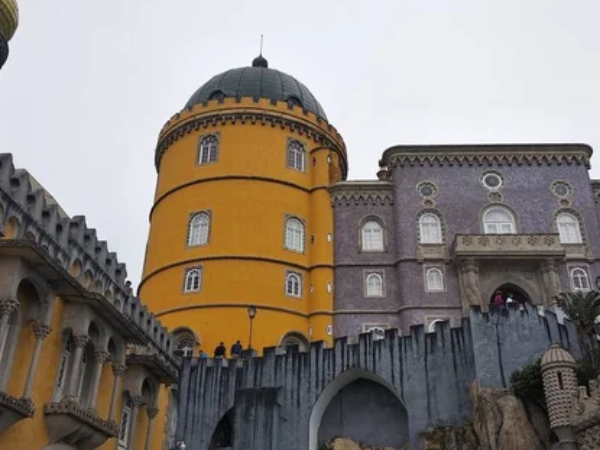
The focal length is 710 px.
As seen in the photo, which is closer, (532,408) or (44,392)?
(44,392)

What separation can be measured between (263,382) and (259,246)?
9.06 m

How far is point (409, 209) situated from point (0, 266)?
72.1 feet

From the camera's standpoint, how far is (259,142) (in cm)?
3298

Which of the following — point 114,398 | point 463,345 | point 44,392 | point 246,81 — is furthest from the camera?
point 246,81

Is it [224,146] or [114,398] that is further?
[224,146]

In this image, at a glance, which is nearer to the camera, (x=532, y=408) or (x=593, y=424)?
(x=593, y=424)

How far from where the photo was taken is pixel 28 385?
13331 mm

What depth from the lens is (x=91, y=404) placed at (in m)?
15.7

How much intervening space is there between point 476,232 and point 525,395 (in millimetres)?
13137

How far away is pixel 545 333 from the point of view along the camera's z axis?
70.3 ft

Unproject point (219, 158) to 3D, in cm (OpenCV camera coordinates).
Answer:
(-370, -305, 3286)

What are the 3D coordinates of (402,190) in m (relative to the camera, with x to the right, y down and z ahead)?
(4.75, -1.61, 32.89)

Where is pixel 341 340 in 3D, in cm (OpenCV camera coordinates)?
(136, 373, 2307)

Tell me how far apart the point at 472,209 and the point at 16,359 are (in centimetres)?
2309

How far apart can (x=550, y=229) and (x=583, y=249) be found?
1.65m

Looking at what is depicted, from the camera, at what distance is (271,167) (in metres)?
32.7

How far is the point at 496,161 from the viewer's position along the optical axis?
109 feet

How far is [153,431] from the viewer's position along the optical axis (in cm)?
1976

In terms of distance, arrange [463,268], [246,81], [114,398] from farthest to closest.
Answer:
[246,81] > [463,268] > [114,398]

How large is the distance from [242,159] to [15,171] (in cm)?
1882

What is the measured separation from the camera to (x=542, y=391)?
19.2 meters

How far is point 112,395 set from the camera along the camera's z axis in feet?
55.2
